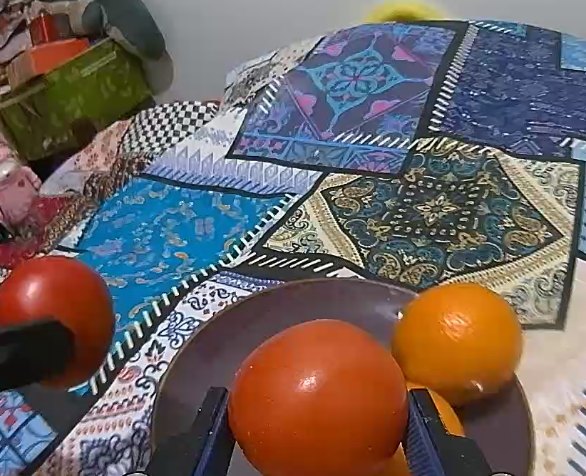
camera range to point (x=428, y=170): 379 millimetres
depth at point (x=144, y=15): 1354 millimetres
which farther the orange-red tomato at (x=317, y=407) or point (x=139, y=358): point (x=139, y=358)
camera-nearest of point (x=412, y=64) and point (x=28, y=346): point (x=28, y=346)
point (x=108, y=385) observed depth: 254 millimetres
